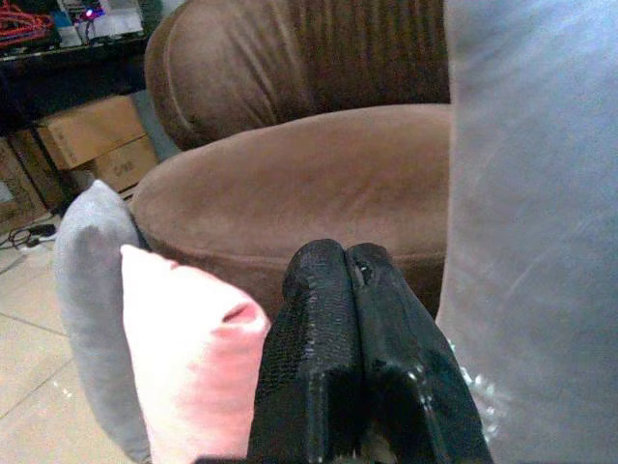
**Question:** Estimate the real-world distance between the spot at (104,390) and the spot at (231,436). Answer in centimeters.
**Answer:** Approx. 32.4 cm

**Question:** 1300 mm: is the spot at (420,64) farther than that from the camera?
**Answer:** No

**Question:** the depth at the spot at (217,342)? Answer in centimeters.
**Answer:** Approx. 32.6 cm

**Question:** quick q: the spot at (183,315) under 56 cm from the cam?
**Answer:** Yes

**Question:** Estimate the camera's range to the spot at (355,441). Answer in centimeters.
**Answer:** Approx. 6.2 cm

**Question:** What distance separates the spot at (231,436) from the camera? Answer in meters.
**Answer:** Approx. 0.353 m

